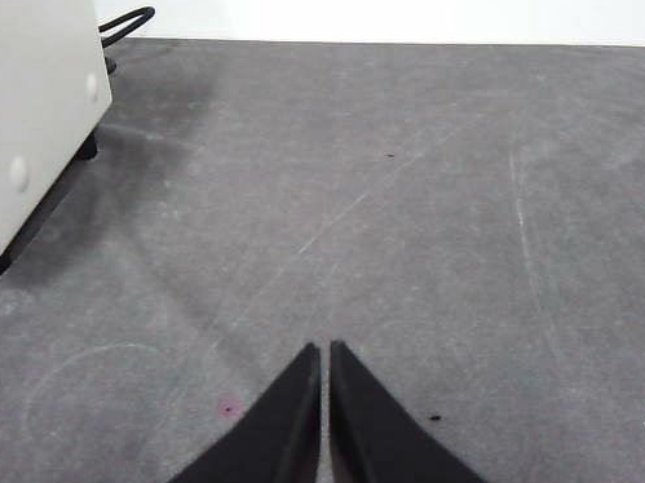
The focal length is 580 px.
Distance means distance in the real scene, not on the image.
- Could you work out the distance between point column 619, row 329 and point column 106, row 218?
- About 32.1 centimeters
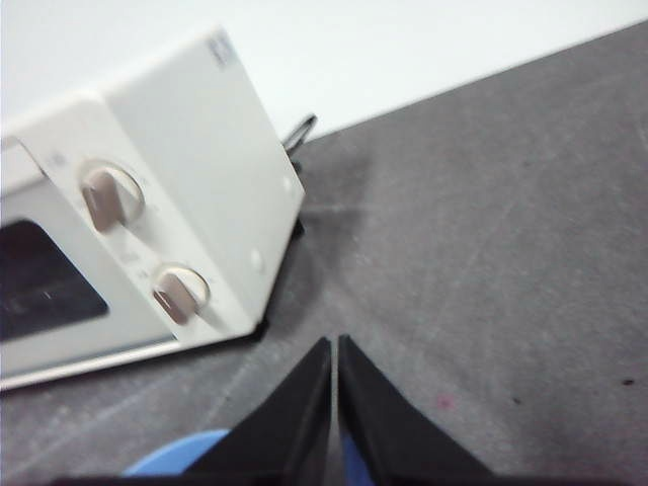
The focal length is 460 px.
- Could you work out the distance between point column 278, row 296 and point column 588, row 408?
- About 24.7 centimeters
